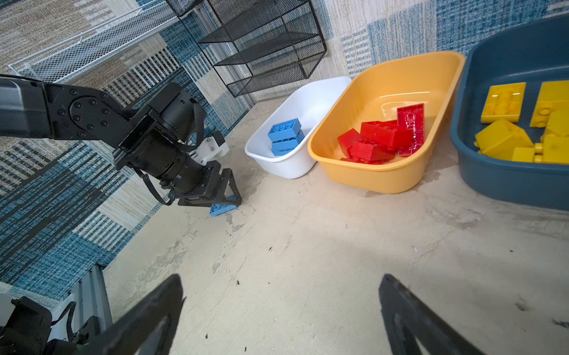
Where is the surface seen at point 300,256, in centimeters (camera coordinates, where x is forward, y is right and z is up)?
(27.5, 2.6, -10.5)

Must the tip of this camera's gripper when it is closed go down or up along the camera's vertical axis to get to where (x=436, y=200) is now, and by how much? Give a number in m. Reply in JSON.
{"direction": "up", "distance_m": 0.022}

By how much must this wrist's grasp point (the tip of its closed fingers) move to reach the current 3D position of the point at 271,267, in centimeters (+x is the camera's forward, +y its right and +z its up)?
(19.1, -1.3, -7.4)

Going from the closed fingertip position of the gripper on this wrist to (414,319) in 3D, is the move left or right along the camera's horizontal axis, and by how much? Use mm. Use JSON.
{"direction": "right", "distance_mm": 48}

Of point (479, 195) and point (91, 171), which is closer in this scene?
point (479, 195)

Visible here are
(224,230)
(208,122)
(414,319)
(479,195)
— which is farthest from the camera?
(208,122)

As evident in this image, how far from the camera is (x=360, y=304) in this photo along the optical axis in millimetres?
207

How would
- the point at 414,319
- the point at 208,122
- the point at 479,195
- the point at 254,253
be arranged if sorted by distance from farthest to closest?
the point at 208,122 → the point at 254,253 → the point at 479,195 → the point at 414,319

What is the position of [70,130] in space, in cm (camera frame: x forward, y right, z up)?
(22.4, -23.7, 4.8)

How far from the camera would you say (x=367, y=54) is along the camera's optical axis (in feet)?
1.656

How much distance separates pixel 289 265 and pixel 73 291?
2.090 ft

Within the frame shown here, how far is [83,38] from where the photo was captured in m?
0.500

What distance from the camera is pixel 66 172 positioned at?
0.510 m

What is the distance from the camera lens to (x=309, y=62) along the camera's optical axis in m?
0.595

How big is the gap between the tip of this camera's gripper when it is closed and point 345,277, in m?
0.167

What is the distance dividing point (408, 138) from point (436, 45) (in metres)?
0.310

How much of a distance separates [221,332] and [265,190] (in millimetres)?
224

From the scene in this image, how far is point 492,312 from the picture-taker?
161 millimetres

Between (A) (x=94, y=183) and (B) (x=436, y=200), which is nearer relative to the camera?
(B) (x=436, y=200)

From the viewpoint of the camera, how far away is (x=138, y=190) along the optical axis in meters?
0.623

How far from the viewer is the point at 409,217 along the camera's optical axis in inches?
9.41

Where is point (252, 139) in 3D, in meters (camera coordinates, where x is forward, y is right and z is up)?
(0.449, -0.065, 0.074)

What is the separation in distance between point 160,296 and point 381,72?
0.446 meters

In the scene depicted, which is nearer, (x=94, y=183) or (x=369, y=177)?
(x=369, y=177)

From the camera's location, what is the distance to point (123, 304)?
0.392 m

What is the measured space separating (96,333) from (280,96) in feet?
2.400

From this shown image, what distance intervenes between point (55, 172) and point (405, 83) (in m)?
0.815
